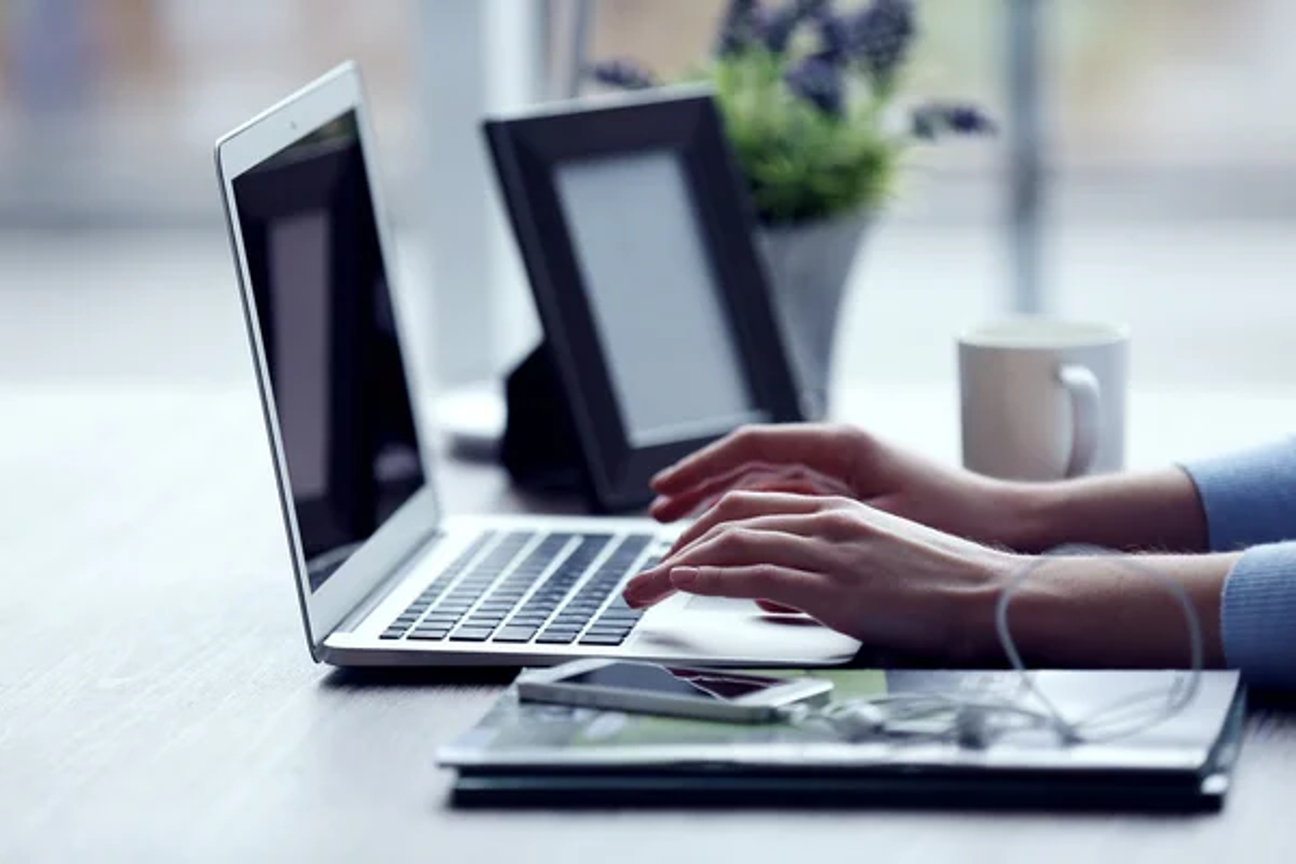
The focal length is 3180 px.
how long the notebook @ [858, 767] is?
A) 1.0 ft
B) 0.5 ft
A)
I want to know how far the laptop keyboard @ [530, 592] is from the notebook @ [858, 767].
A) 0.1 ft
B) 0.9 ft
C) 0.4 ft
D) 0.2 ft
B)
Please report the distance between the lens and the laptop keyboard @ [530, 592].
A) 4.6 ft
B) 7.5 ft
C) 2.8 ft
A)
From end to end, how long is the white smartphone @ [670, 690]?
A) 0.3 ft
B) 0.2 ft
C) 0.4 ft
C)
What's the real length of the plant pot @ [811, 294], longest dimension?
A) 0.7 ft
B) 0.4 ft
B)
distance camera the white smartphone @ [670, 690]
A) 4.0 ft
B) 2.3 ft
A)
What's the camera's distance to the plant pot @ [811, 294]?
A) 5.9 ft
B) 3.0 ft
A)
